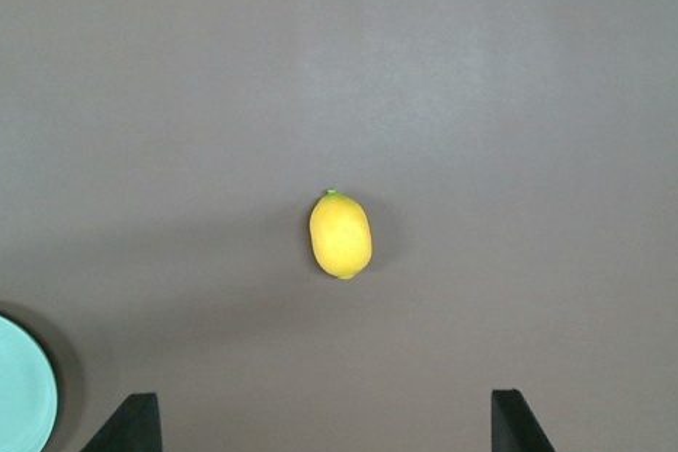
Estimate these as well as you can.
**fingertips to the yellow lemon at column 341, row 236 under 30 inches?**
yes

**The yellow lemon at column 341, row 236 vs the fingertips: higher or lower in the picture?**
higher

